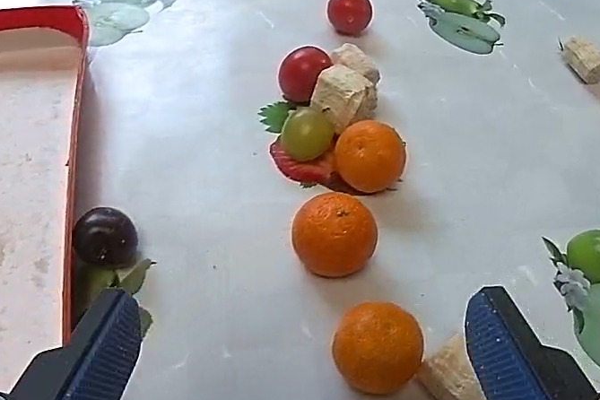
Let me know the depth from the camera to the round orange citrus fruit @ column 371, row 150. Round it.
26 cm.
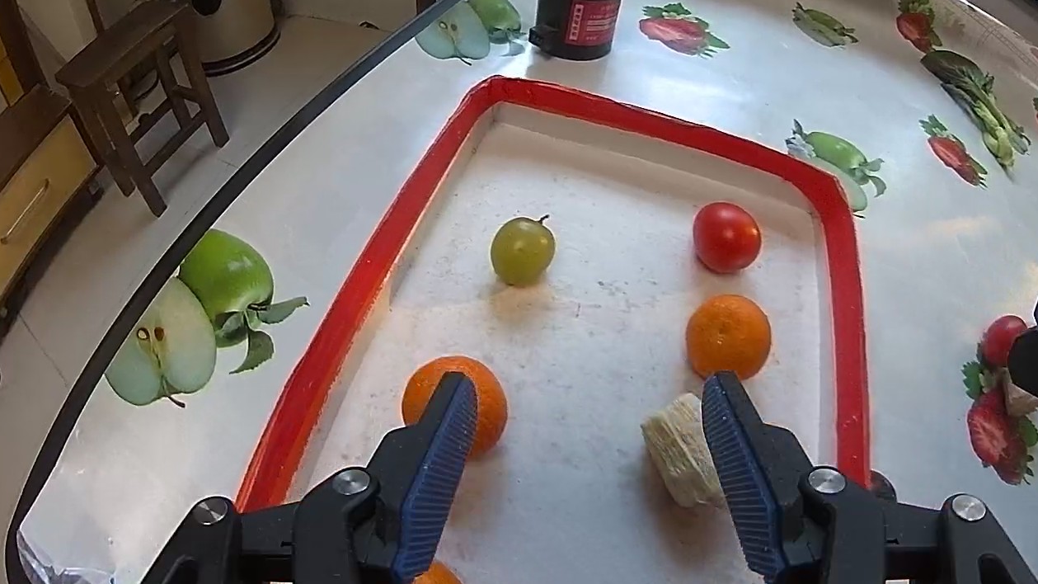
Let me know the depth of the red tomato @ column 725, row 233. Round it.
22 cm.
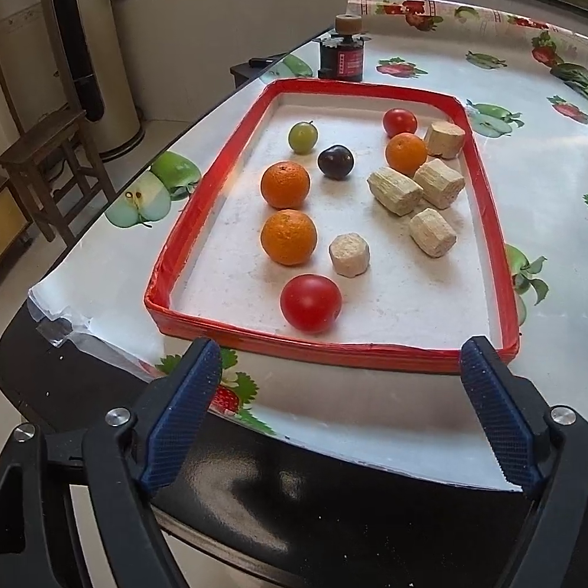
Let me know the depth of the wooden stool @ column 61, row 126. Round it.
107 cm.
